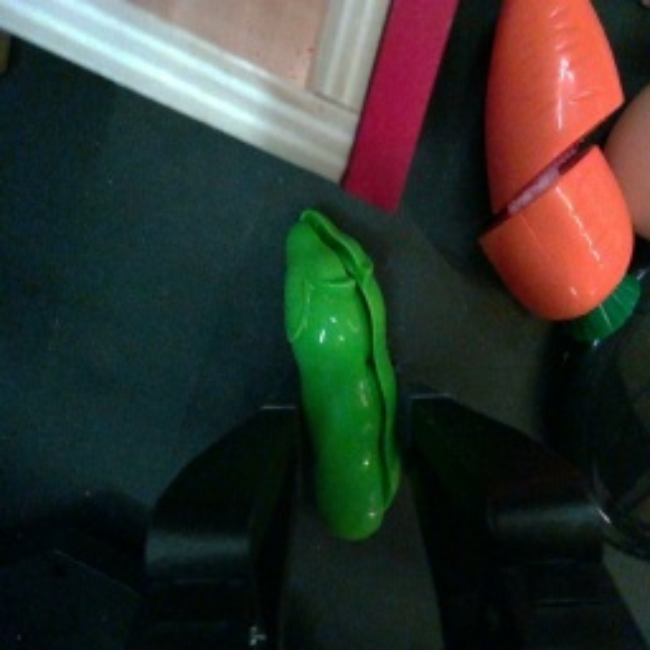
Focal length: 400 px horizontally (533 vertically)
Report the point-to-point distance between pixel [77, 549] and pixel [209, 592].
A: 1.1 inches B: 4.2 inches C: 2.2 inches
B
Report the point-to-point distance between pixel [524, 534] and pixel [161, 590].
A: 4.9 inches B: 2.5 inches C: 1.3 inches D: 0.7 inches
B
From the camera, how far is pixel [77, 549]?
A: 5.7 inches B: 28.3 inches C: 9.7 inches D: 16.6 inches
A
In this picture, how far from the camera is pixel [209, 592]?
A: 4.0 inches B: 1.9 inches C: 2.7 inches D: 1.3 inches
C
